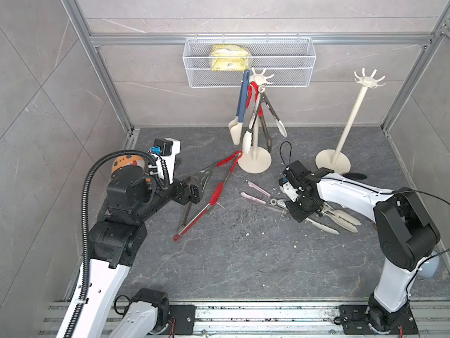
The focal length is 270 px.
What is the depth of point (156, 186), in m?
0.56
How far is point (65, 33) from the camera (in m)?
0.84
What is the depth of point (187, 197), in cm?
59.1
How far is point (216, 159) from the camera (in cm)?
112.3
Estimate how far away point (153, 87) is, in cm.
110.3
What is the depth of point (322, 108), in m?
1.20
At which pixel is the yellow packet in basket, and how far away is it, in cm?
(225, 57), 88.8 cm
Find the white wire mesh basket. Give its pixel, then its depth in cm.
(223, 62), 87.5 cm
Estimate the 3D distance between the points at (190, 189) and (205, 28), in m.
0.60
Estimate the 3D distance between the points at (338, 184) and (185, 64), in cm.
60.3
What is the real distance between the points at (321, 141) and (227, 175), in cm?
44.9
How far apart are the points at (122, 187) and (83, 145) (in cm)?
59.7
